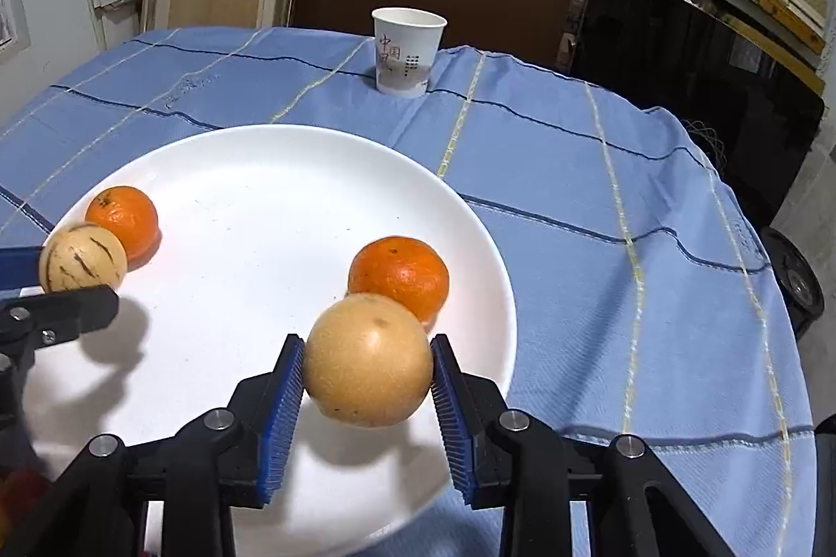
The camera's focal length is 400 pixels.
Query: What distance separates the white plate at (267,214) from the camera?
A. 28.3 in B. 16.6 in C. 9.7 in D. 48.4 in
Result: C
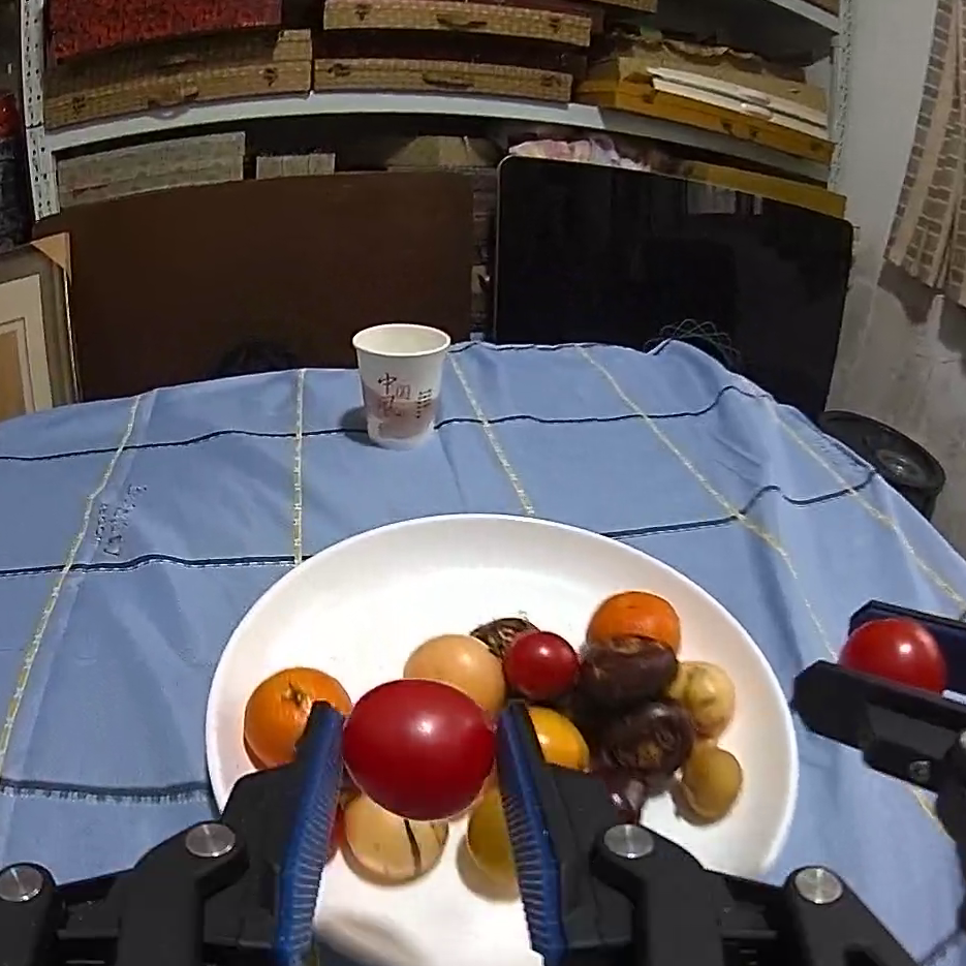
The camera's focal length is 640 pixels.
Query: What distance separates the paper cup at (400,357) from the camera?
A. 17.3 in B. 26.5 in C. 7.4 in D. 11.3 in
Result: A
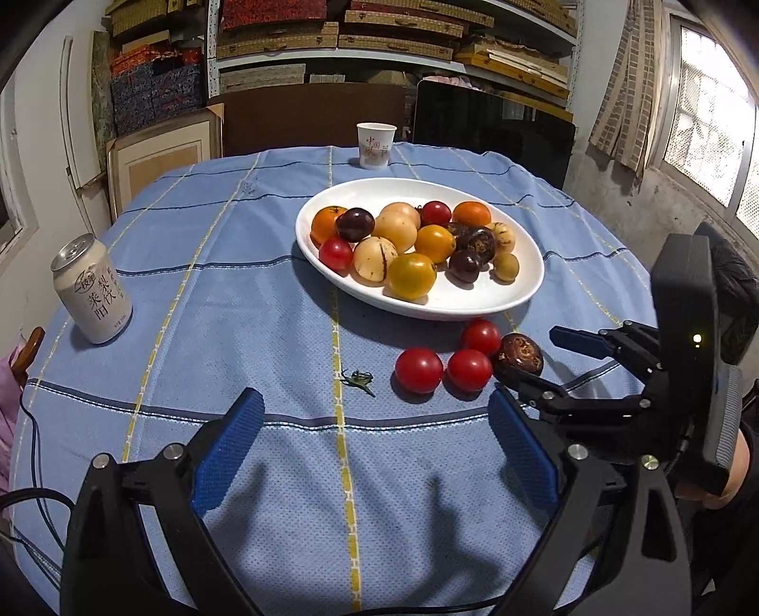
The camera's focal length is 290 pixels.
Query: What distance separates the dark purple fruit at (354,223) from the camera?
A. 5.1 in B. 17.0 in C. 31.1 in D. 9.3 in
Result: D
